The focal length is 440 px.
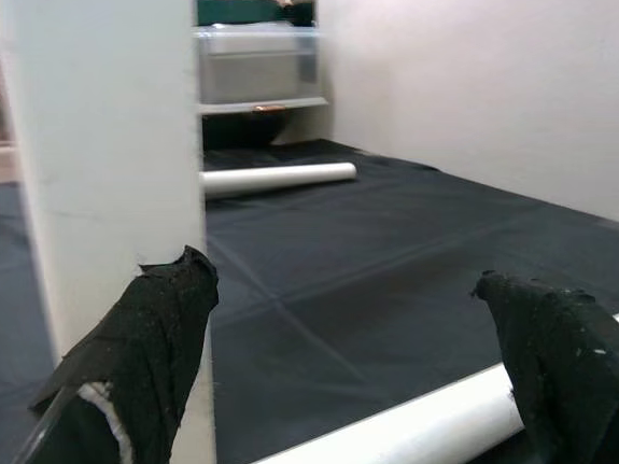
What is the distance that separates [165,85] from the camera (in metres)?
0.09

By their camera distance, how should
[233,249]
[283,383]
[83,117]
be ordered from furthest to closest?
[233,249]
[283,383]
[83,117]

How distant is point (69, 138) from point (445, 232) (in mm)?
469

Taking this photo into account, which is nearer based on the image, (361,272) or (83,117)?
(83,117)

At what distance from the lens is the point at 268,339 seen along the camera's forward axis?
31.9cm

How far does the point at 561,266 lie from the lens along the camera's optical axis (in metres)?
0.43

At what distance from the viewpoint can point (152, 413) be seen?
70 millimetres

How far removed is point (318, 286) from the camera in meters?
0.39

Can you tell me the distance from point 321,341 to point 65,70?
0.858 feet

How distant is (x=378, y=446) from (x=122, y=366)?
0.17 m

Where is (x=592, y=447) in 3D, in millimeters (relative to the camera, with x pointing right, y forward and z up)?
(43, 66, -33)

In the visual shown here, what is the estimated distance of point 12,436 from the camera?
24.7 centimetres

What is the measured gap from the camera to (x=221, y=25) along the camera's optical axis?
2.717 feet

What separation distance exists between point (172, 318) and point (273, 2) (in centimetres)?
93.6

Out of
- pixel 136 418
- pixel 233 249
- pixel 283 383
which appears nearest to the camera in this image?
pixel 136 418

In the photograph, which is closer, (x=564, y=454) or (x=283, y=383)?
(x=564, y=454)

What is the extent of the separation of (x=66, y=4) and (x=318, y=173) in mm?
633

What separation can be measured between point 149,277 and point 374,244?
0.40 m

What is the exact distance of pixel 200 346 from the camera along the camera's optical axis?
3.63 inches

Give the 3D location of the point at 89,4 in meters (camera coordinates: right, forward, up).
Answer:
(-0.040, 0.081, 0.042)

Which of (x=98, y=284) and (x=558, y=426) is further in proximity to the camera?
(x=98, y=284)

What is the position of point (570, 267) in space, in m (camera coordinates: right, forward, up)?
(0.258, 0.424, -0.035)

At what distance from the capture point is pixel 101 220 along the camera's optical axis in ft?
0.31
